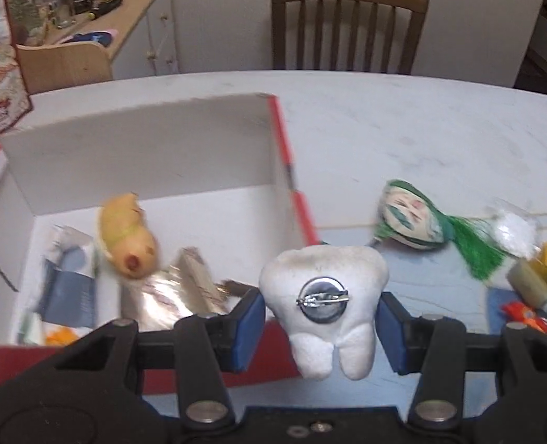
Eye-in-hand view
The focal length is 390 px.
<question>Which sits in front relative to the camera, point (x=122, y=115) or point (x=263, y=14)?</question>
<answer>point (x=122, y=115)</answer>
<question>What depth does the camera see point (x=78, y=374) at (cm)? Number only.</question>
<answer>6.8</answer>
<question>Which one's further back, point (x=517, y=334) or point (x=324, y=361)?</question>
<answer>point (x=324, y=361)</answer>
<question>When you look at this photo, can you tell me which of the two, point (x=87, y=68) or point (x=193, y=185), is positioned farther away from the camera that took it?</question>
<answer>point (x=87, y=68)</answer>
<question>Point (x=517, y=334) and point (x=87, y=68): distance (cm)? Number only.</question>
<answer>65.7</answer>
